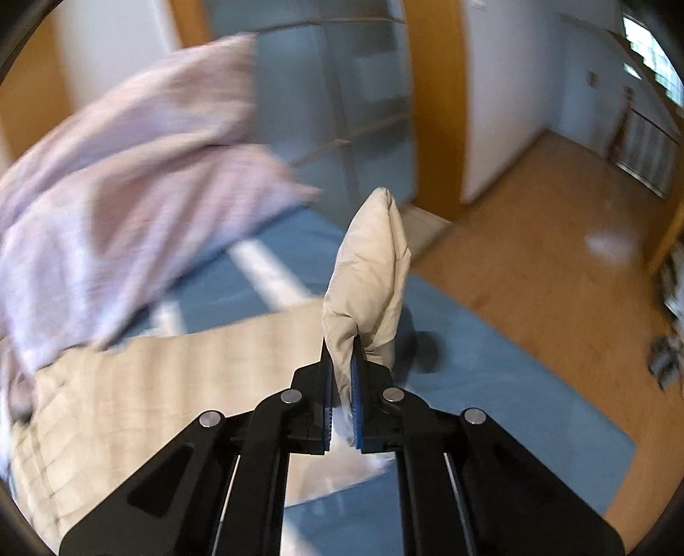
Input: Would you say pixel (238, 216) or pixel (260, 347) is farther from the camera?
Output: Between pixel (238, 216) and pixel (260, 347), the one lying at greater depth is pixel (238, 216).
Input: How far into the scene is the wooden floor near (534, 239), counting from the camera? A rough figure will do. If it isn't there, say "unknown".
Output: From the lens, the wooden floor near (534, 239) is about 1254 mm away.
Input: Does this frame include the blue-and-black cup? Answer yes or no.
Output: no
